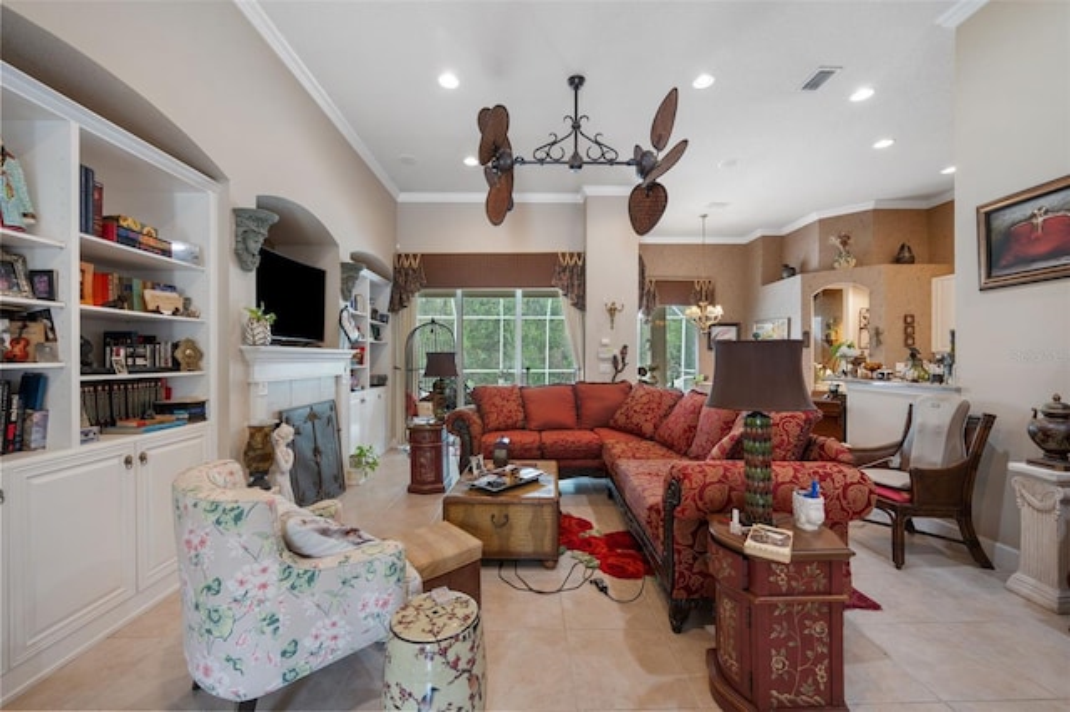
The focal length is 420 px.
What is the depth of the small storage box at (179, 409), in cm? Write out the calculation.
Opposite edges: (153, 410), (207, 410)
Physical size ~ 30.8 cm
Size in pixels = 207 - 153 = 54 px
Depth = focal length * physical size / size in pixels = 420 * 30.8 / 54 = 239.6 cm
